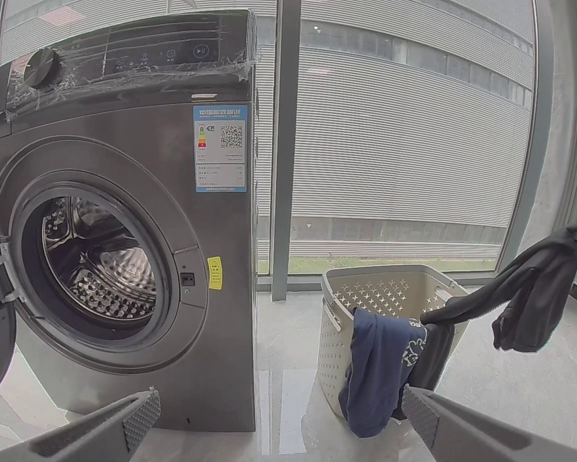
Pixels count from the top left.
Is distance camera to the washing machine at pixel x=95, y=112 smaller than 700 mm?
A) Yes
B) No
A
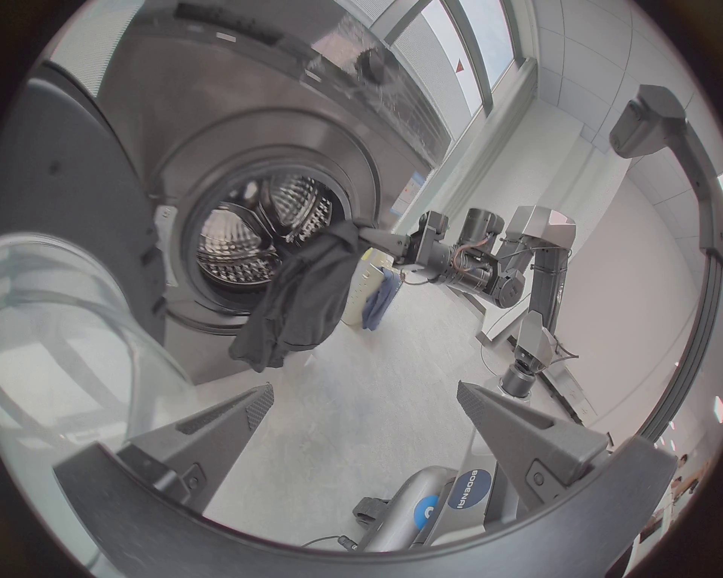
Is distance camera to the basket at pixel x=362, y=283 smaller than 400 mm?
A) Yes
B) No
B
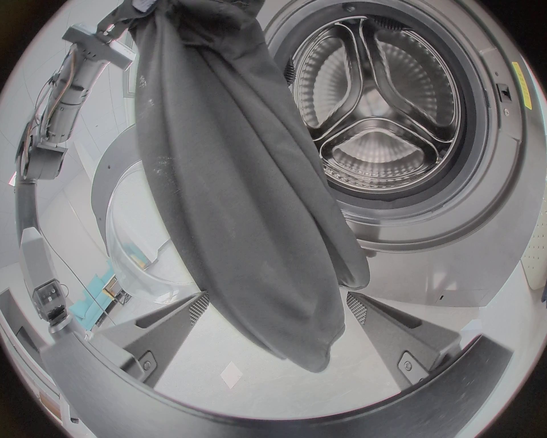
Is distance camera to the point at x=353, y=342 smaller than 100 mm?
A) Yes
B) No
B
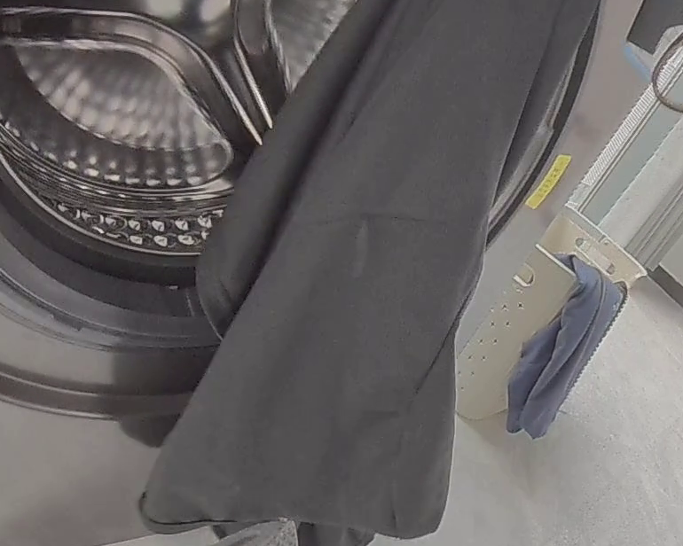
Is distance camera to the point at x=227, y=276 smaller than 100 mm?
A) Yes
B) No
B
